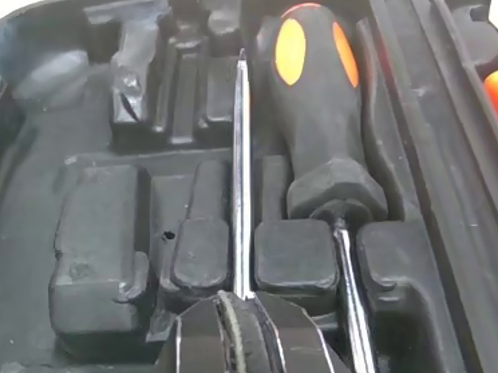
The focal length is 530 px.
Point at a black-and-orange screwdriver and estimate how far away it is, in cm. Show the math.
Pixel: (334, 189)
Edge pixels: (288, 214), (384, 198)
Size in the image = sqrt((384 - 288)^2 + (214 - 198)^2) = 97 px
Actual size: about 2.3 cm
Depth = focal length * actual size / size in the image = 530 * 2.3 / 97 = 12.6 cm
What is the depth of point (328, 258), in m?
0.116
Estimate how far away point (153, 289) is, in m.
0.125
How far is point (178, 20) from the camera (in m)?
0.194
